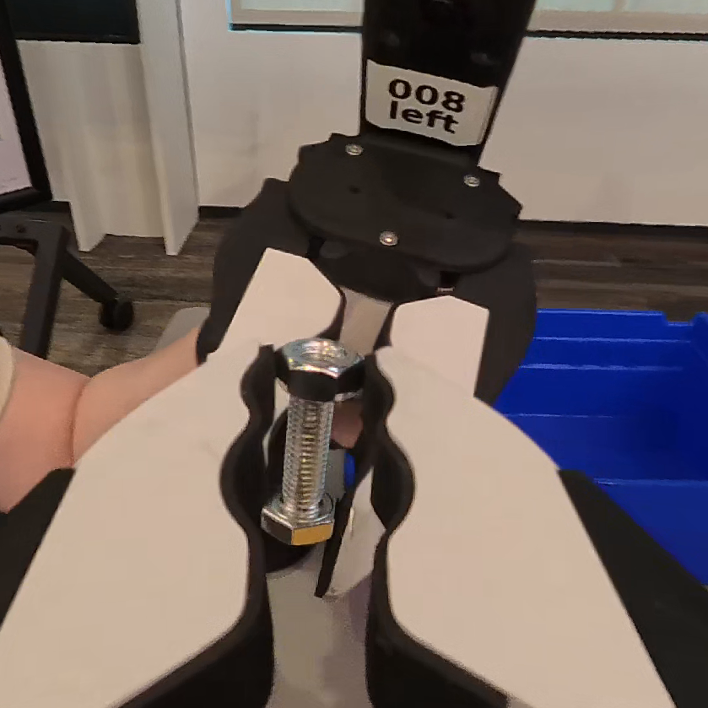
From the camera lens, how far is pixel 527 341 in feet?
0.639

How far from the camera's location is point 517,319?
7.84 inches

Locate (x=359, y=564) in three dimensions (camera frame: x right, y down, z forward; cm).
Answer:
(0.1, 4.9, 15.3)

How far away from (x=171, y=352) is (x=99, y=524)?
33.1 cm

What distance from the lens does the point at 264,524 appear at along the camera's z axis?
15.4 cm

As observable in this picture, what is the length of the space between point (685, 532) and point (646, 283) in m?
2.334

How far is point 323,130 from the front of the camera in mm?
2832

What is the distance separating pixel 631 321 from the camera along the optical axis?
1.885ft

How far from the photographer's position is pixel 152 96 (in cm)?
242.5

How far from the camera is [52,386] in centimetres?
42.9

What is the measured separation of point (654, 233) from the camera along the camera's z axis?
2961mm

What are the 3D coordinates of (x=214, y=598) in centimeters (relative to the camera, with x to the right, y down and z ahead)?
(-1.6, 2.8, 7.4)

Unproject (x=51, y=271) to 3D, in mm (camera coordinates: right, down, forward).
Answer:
(-719, -189, 1591)

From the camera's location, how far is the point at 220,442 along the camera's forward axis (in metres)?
0.099
